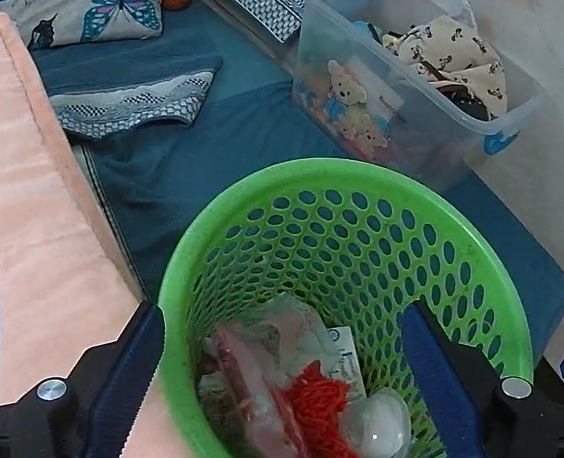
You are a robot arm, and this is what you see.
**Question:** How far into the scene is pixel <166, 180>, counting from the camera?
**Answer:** Approx. 651 mm

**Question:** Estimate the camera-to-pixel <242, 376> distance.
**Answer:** Approx. 271 mm

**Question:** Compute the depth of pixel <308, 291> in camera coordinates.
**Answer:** Approx. 441 mm

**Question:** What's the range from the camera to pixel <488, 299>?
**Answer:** Approx. 308 mm

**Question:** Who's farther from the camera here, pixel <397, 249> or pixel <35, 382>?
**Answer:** Pixel <397, 249>

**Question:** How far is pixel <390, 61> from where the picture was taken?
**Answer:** Approx. 554 mm

